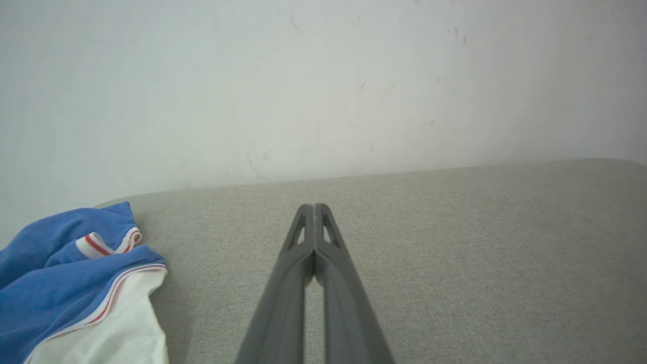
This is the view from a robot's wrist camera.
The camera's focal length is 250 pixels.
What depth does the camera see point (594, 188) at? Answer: 36.5 cm.
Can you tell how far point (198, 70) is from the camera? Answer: 42.7 cm.
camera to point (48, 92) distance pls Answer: 41.8 cm.
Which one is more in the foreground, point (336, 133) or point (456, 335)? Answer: Point (456, 335).
